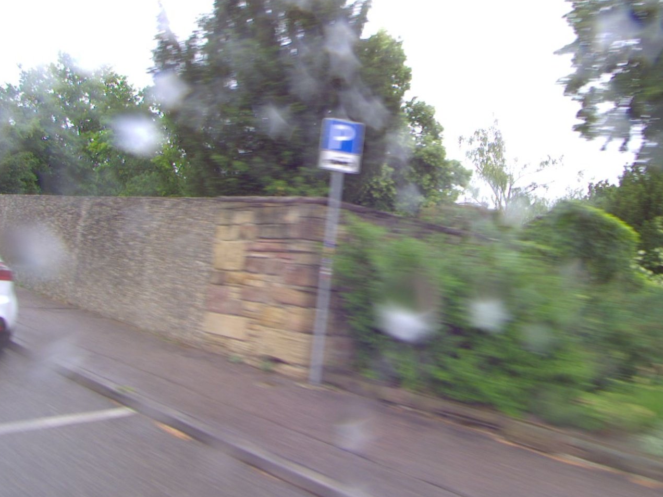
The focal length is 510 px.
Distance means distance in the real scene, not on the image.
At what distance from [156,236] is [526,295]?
20.5 ft

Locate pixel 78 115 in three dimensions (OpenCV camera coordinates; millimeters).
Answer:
(-18179, -9136, 38617)

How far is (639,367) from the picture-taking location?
19.0 feet

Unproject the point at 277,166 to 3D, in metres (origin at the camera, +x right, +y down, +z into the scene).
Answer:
(-0.97, -1.42, 9.44)

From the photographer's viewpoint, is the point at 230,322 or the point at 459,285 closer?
the point at 459,285

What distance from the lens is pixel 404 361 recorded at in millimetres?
5657

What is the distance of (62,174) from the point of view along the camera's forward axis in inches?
1424

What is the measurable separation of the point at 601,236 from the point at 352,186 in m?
5.79

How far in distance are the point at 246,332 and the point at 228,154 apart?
372cm

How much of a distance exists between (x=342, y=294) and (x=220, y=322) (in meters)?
2.00

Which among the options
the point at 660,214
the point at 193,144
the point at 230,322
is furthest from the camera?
the point at 660,214

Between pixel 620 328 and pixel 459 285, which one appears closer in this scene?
pixel 459 285

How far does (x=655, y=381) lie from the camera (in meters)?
5.63

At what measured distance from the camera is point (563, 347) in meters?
5.53

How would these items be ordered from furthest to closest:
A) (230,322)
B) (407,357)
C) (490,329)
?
(230,322) → (407,357) → (490,329)

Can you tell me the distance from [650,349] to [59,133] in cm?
3823

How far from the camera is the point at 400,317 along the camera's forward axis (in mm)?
5869

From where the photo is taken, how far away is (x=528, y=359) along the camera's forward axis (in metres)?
5.26

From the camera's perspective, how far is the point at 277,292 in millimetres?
6599

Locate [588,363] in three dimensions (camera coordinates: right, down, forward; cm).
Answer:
(304, 132, 588)

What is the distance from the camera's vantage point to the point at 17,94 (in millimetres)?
35611

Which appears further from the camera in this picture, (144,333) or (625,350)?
(144,333)

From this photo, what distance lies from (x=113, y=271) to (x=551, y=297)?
7708mm
